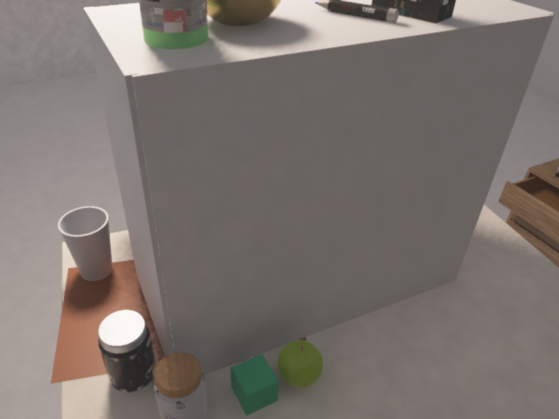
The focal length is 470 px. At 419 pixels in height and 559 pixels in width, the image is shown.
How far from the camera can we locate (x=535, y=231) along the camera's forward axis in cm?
173.7

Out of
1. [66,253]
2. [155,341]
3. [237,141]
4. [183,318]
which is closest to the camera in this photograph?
[237,141]

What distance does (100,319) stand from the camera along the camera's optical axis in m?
0.725

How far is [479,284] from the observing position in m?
0.825

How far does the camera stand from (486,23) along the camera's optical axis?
532 mm

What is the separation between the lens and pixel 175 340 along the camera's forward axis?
0.588 m

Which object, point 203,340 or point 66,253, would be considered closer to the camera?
point 203,340

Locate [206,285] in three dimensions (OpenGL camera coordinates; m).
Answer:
(-0.087, -0.091, -0.558)

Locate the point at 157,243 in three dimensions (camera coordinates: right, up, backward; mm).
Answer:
(-128, -35, -492)

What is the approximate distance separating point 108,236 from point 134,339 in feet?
0.788

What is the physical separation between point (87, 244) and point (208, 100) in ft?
1.369

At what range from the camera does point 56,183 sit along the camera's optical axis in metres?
2.427

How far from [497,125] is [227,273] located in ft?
1.319

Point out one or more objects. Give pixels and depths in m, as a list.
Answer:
- marker (361, 10): 0.529 m
- block (254, 384): 0.598 m
- jar (127, 350): 0.578 m

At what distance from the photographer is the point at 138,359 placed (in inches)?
23.42

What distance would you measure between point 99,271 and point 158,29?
483 millimetres

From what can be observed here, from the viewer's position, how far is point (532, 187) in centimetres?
174.3

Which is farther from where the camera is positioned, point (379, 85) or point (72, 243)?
point (72, 243)
